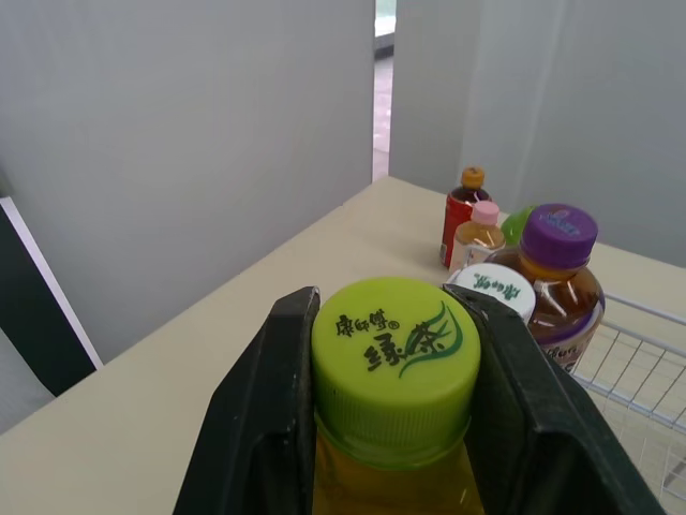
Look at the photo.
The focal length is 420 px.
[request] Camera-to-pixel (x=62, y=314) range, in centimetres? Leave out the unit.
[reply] 57.6
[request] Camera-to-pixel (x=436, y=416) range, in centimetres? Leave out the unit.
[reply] 6.7
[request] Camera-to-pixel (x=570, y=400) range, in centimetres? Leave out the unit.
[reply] 6.0
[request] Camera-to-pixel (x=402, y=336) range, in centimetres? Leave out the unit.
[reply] 7.4
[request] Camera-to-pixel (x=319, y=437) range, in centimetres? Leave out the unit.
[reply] 7.9
